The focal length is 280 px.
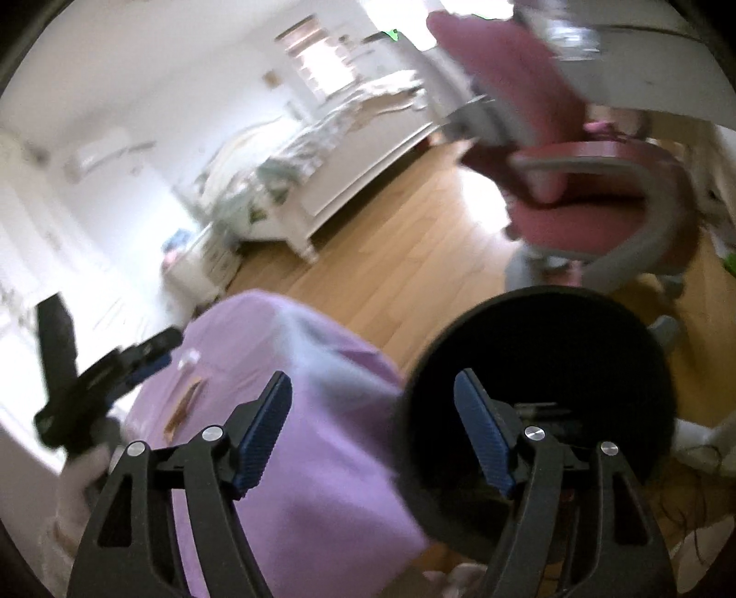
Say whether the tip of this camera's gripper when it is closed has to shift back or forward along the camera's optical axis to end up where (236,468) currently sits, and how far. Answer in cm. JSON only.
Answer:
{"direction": "back", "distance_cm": 6.6}

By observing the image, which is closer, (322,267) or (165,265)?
(322,267)

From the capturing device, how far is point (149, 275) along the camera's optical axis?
2201 millimetres

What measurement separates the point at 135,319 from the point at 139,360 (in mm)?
1878

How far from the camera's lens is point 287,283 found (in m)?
1.819

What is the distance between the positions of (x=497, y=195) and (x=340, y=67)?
352.2cm

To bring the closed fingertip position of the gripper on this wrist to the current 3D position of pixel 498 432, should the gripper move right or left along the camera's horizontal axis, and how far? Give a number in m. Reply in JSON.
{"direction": "right", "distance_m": 0.039}

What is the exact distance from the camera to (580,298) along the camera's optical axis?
249 millimetres

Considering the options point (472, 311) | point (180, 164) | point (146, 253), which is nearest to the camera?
point (472, 311)

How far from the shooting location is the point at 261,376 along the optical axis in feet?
0.819

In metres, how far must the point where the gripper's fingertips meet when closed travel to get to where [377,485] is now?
0.123

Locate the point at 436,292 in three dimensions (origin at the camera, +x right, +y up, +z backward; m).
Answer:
(0.256, 0.055, -1.065)

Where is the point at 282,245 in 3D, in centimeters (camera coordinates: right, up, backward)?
(-77.5, 54.7, -241.6)

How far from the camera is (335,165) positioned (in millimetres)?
1726

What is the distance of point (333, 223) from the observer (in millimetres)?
2091

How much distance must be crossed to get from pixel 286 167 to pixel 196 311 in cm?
189.9

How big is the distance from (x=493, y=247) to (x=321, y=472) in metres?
1.097

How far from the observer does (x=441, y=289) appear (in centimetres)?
106.1

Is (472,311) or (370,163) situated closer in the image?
(472,311)

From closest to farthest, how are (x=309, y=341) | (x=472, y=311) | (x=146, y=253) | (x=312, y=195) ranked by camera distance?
(x=309, y=341)
(x=472, y=311)
(x=312, y=195)
(x=146, y=253)

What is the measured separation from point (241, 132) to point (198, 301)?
226.6cm

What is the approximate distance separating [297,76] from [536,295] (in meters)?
4.462

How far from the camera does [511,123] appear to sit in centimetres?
32.2

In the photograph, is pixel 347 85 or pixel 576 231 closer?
pixel 576 231

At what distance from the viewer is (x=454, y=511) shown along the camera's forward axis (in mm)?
190

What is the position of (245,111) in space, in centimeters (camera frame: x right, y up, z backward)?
(-166.7, 263.1, -289.7)

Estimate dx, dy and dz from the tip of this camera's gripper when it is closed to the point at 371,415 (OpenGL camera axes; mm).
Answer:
(1, -74, -147)
